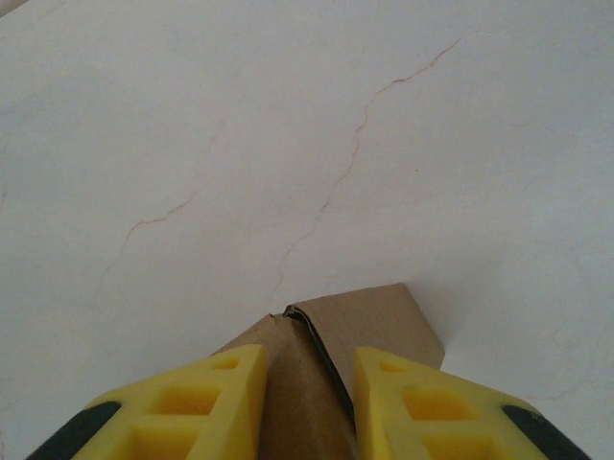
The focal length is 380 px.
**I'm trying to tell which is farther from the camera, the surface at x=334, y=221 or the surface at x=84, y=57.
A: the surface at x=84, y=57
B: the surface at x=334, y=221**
A

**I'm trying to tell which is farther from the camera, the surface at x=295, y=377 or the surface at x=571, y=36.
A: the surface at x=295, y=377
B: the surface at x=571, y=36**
B

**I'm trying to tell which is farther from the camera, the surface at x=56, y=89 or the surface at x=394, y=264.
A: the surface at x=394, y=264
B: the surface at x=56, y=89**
B

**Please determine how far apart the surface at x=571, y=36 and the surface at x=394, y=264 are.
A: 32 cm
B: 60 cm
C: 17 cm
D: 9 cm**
C

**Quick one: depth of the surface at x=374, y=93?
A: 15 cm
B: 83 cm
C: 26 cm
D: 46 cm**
C

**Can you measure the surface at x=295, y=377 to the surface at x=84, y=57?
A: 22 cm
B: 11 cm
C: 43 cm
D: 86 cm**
C

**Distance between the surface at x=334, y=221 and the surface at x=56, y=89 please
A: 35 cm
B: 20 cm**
A

